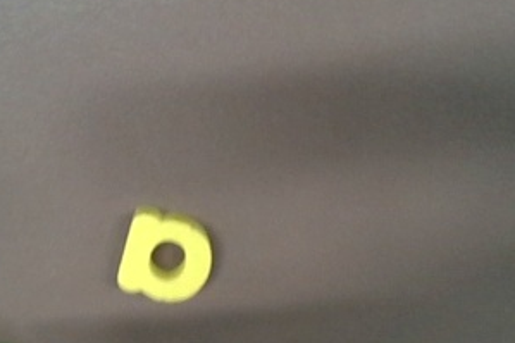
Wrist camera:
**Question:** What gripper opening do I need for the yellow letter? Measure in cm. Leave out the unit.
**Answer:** 2.5

